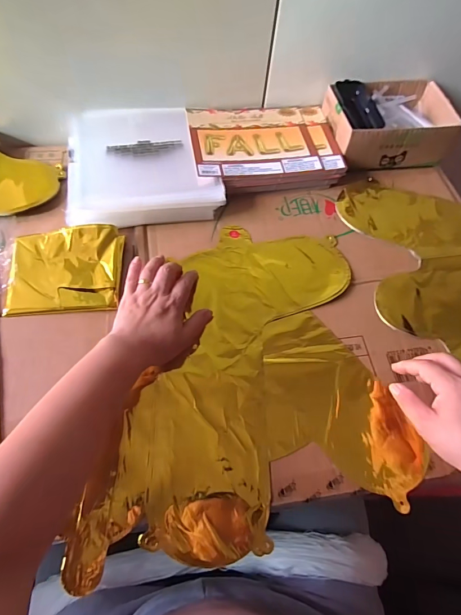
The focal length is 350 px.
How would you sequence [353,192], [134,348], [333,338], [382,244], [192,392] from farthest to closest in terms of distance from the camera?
[353,192]
[382,244]
[333,338]
[192,392]
[134,348]

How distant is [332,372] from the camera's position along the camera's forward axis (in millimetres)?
425

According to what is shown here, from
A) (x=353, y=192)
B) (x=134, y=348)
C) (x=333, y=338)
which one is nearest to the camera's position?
(x=134, y=348)

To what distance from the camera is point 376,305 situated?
1.547 ft

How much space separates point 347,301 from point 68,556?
1.390 feet

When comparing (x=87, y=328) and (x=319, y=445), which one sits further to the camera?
(x=87, y=328)

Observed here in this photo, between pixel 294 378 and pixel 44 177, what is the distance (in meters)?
0.483

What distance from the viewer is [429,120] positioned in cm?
61.4

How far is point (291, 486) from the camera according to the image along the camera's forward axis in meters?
0.363

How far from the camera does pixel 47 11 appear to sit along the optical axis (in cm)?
51.4

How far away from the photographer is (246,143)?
57.7 centimetres

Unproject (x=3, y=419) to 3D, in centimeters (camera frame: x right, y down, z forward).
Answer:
(-24.9, 12.3, 37.1)

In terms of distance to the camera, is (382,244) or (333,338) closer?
(333,338)

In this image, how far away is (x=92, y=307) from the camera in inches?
17.60

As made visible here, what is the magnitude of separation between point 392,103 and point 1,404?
718 millimetres

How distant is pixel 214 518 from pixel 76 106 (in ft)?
2.178

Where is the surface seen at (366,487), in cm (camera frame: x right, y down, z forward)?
(14.4, 19.2, 36.9)

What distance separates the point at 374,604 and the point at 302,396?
0.357m

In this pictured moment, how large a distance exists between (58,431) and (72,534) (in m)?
0.137

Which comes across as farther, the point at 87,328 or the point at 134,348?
the point at 87,328

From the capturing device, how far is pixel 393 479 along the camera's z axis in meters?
0.376

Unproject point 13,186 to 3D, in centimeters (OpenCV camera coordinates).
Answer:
(-33.1, -18.3, 53.4)

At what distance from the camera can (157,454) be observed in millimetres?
367
